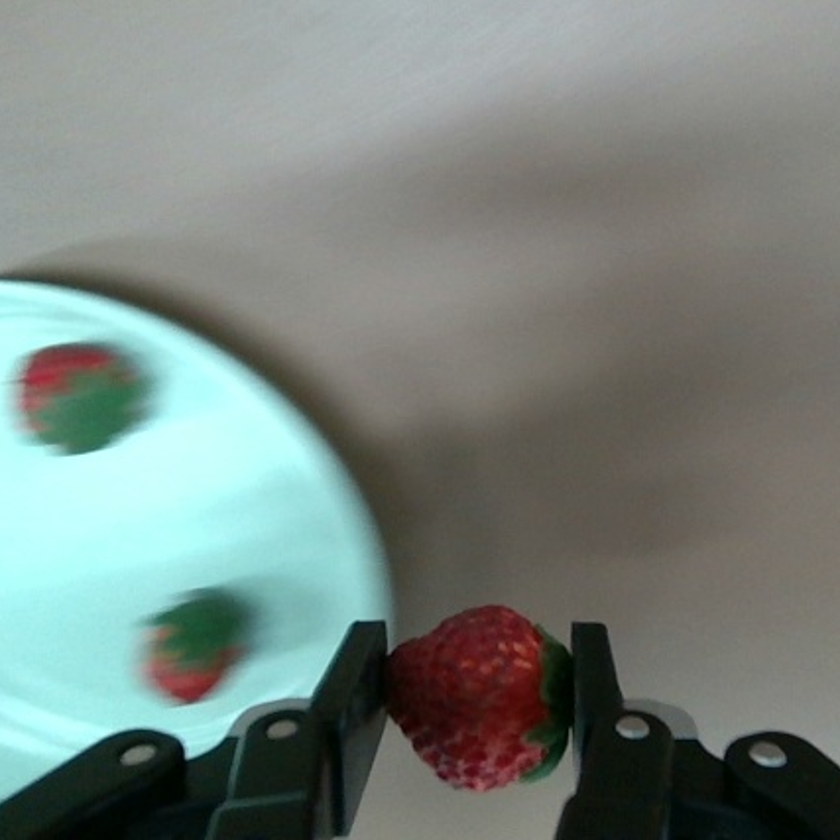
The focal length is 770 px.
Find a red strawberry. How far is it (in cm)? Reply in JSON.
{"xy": [477, 699], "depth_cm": 14.3}
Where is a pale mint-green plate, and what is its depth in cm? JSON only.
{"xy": [4, 547], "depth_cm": 25.0}
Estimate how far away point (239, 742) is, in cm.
11.4
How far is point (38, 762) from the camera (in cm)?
26.9
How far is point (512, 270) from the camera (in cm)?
22.1
